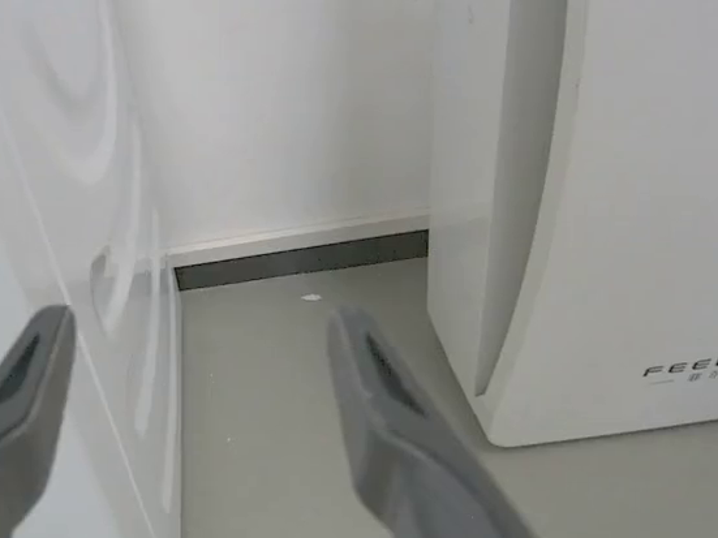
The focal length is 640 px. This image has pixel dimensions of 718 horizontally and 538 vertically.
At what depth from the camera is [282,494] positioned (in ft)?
2.030

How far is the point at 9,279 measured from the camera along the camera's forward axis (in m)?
0.241

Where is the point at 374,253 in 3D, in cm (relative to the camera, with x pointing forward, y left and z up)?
(91.3, -1.9, 2.1)

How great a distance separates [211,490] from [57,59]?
0.433 metres

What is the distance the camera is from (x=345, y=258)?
0.914 m

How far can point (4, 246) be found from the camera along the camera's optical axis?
23.5cm

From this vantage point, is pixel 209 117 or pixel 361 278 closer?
pixel 209 117

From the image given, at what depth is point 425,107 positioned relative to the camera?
80.8cm

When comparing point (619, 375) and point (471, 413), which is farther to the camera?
point (471, 413)

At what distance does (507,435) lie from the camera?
0.638 m

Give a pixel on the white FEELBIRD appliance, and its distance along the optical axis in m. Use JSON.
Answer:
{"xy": [661, 153], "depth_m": 0.466}

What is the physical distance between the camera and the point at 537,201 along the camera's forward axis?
0.521m

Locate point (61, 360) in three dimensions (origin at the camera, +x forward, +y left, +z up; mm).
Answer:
(91, 45, -14)

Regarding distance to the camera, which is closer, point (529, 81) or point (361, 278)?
point (529, 81)

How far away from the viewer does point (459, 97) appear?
559 mm

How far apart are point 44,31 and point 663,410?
59.8cm

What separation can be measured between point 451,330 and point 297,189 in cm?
28.4

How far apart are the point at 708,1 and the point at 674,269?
193 mm
